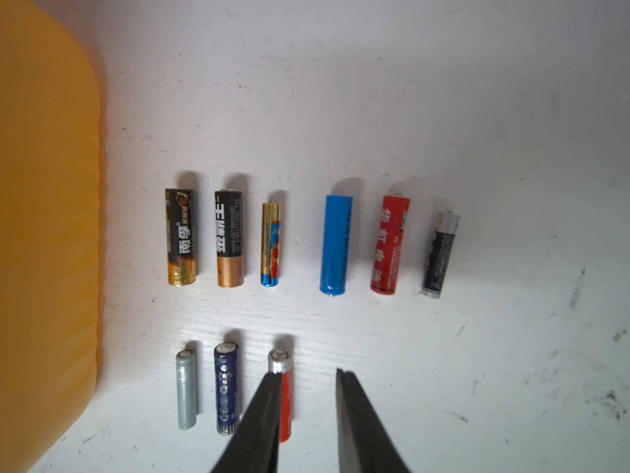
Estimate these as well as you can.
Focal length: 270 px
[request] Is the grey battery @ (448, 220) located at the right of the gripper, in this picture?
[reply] Yes.
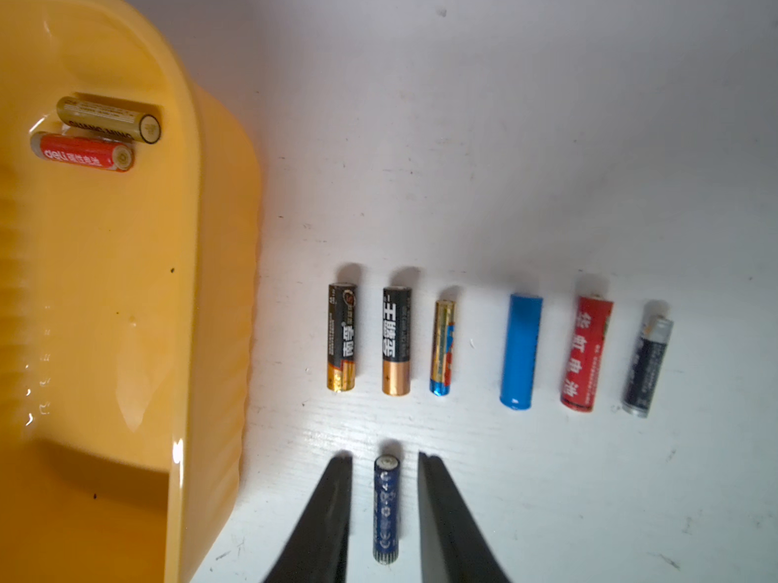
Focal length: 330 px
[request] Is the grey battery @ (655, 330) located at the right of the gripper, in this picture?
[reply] Yes.
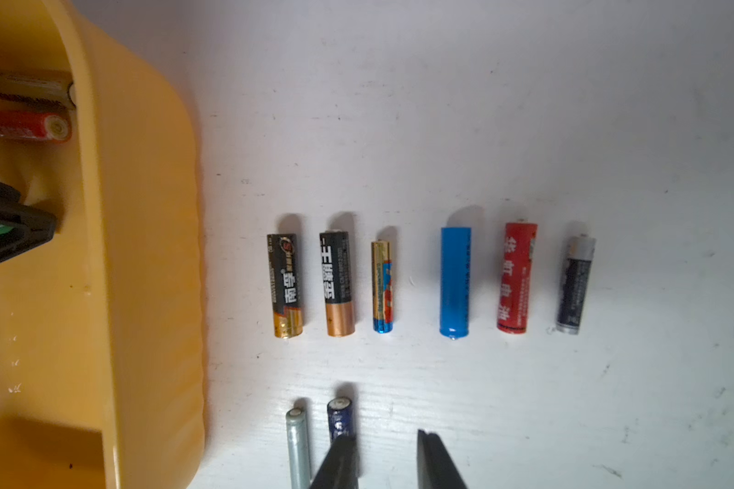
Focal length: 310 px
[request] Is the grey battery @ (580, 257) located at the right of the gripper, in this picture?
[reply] Yes.
